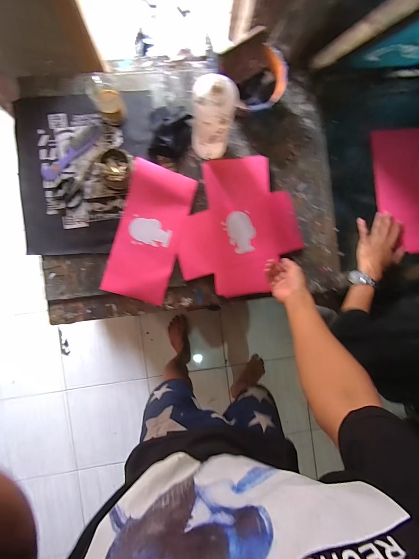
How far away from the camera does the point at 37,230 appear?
696 mm

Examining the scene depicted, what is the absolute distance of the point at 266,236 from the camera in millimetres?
704

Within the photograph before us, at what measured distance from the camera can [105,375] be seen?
1.343 metres

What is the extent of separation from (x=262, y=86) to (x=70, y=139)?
518 millimetres

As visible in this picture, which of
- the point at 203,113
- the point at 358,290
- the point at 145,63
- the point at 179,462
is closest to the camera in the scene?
the point at 179,462

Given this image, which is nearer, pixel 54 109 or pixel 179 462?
pixel 179 462

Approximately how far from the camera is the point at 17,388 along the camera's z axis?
133.4 centimetres

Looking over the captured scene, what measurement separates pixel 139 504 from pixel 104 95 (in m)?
0.775

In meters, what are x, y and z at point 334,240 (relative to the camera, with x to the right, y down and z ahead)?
(0.355, -0.110, 0.746)

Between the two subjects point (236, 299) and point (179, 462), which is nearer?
point (179, 462)

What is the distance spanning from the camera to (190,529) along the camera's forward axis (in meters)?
0.235

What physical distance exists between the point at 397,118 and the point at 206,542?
1.132 meters

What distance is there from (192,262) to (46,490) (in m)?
1.427

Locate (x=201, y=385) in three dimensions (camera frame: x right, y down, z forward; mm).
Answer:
(-42, 540, 1345)

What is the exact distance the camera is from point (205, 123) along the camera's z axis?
1.846 feet

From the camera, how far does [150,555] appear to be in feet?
0.707

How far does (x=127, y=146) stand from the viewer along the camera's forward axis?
694 millimetres

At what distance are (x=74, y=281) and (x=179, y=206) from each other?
342mm

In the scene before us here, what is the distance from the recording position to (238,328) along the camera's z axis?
1375 mm

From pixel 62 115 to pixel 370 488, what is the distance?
0.917 meters

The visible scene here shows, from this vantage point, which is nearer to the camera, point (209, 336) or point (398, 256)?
point (398, 256)

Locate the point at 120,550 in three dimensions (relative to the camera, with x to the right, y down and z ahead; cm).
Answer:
(-8.0, 24.2, 23.5)

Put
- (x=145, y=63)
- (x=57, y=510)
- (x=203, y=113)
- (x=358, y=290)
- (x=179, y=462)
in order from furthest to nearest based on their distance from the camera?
(x=57, y=510) > (x=145, y=63) > (x=358, y=290) > (x=203, y=113) > (x=179, y=462)
